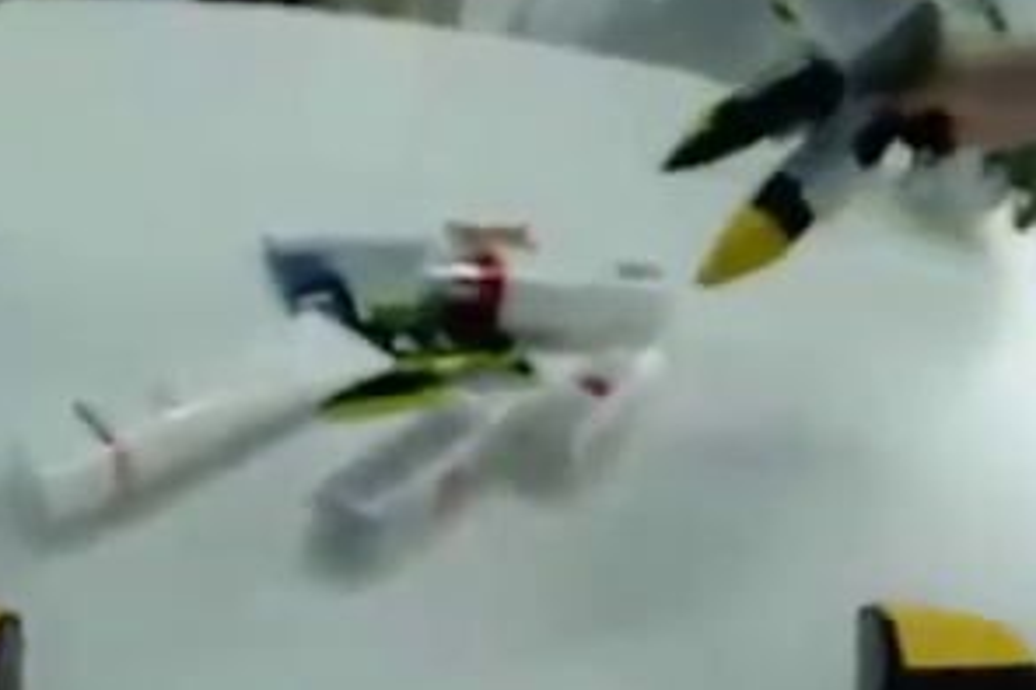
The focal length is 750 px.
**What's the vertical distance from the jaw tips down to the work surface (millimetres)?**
128mm

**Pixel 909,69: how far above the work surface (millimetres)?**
218mm

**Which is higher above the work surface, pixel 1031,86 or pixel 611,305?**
pixel 1031,86

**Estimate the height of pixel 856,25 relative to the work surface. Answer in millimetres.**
227mm

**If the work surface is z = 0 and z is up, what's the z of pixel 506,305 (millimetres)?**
22mm

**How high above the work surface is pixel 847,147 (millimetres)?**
169mm

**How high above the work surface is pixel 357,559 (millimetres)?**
0mm

